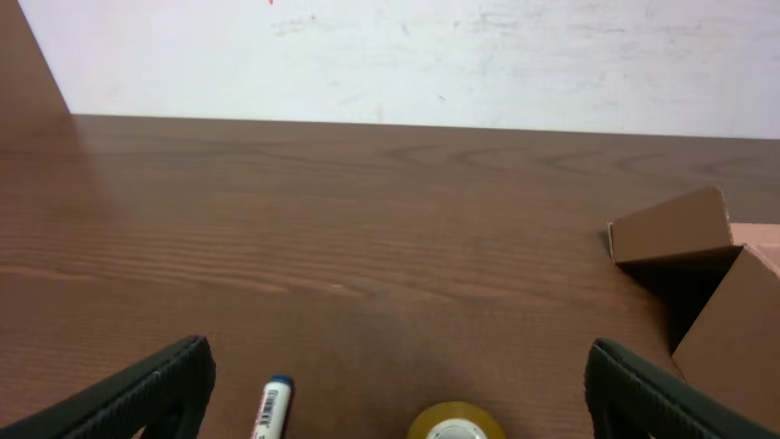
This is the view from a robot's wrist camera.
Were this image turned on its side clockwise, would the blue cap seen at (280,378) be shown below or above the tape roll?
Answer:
above
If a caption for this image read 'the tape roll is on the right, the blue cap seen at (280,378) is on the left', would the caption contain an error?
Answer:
no
